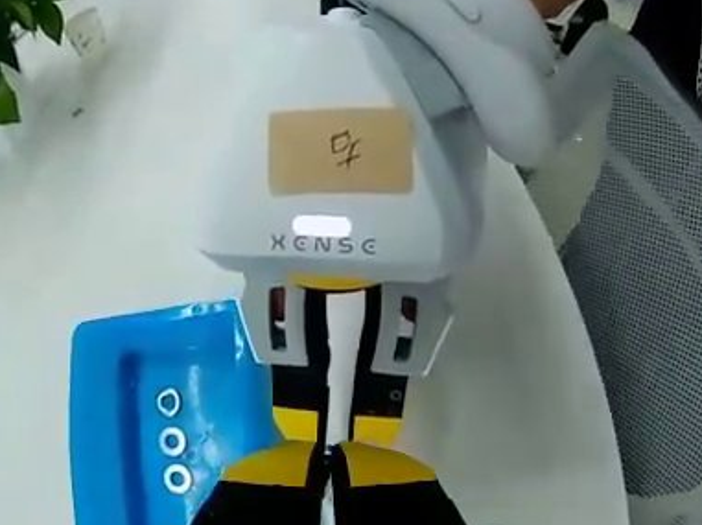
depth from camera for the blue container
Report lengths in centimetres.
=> ~24cm.
